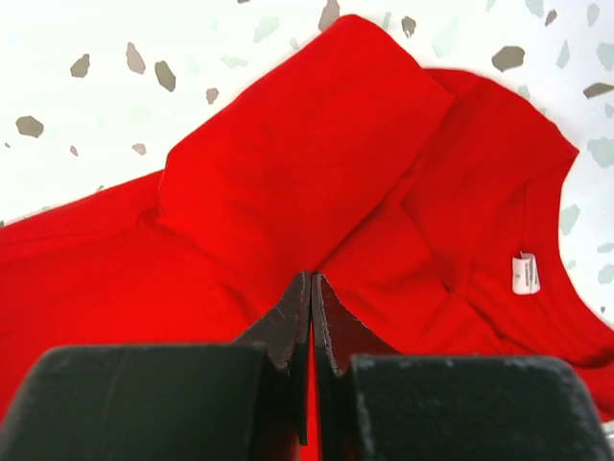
* **the spot at pixel (499, 126) z distance from camera:** 0.237 metres
* **depth to the spot at pixel (544, 313):** 0.264 metres
* **the spot at pixel (327, 141) camera depth:** 0.247 metres
* **sensor-to-spot at pixel (9, 158) distance:** 0.281 metres
* **the spot at pixel (9, 158) ↔ the spot at pixel (544, 313) distance:** 0.410 metres
* **the spot at pixel (166, 158) distance from lens:** 0.260 metres
* **Distance (the spot at pixel (166, 158), the spot at pixel (258, 182)):** 0.066 metres
